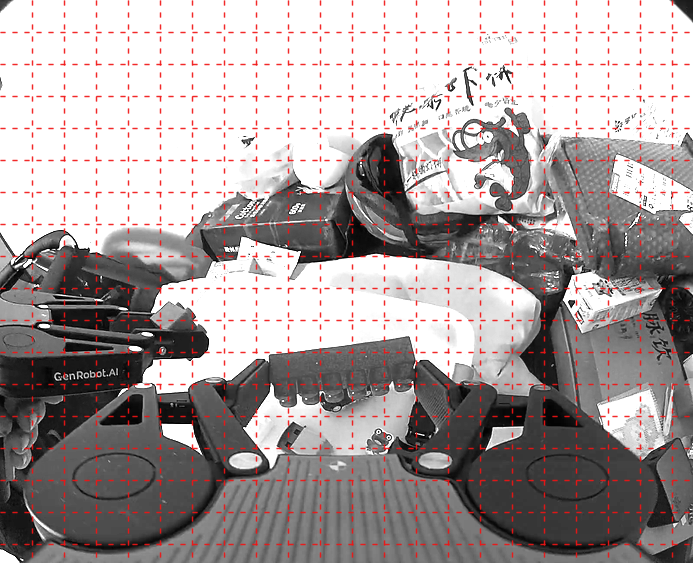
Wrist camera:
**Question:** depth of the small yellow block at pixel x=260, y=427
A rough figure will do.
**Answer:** Around 14 inches.

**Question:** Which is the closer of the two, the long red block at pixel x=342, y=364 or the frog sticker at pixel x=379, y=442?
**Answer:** The long red block.

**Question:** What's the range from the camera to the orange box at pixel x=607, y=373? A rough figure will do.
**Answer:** Around 9 inches.

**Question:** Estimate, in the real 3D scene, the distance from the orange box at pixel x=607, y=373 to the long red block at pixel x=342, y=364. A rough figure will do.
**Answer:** Around 11 inches.

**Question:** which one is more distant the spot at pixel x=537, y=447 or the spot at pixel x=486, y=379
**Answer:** The spot at pixel x=486, y=379.

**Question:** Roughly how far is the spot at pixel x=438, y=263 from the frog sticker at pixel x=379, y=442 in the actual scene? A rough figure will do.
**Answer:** Around 9 inches.

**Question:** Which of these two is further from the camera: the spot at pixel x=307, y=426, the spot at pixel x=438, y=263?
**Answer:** The spot at pixel x=438, y=263.

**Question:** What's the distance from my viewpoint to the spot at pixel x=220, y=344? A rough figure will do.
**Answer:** Around 14 inches.

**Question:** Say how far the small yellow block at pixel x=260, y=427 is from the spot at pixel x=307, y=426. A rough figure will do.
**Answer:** Around 2 inches.

